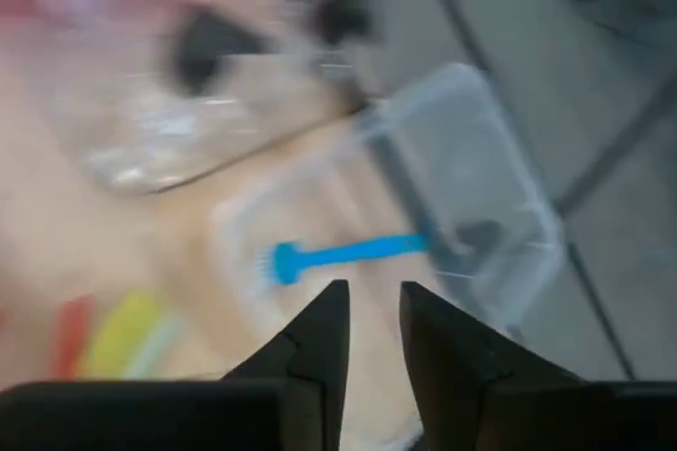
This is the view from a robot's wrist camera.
- Tell me if the tool tip is pointed at the blue brush with no more than 0.05 meters of miss. Yes or no?
= no
